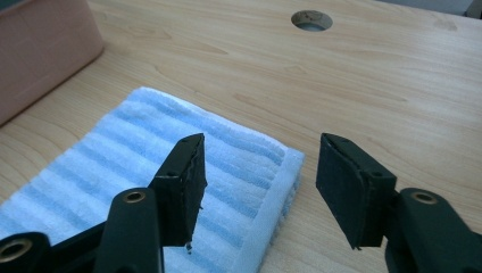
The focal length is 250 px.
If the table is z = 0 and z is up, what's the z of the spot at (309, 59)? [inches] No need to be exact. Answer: 0
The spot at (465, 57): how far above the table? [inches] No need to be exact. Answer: 0
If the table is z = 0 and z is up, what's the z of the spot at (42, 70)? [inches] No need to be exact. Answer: 1
